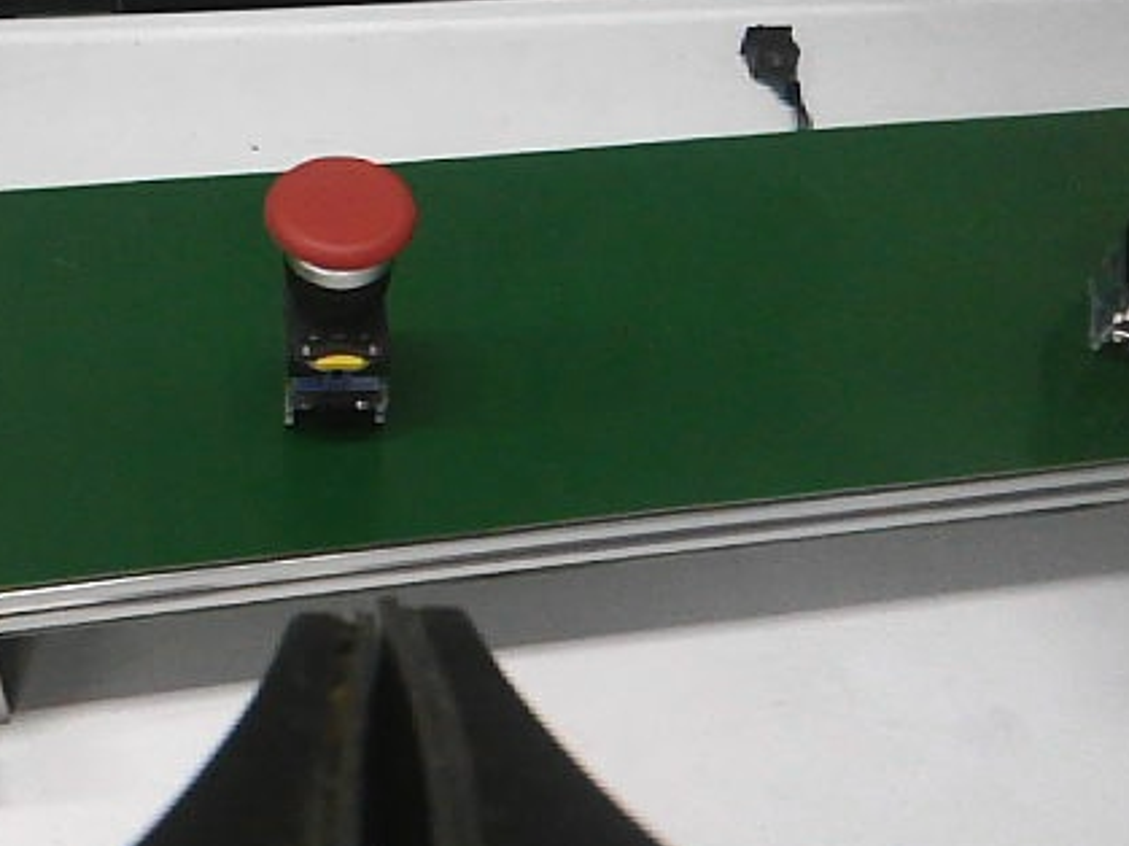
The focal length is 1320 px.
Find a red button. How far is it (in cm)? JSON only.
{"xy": [343, 214], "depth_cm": 32.2}
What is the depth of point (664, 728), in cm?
40.6
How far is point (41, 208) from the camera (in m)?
0.43
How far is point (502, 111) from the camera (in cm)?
57.2
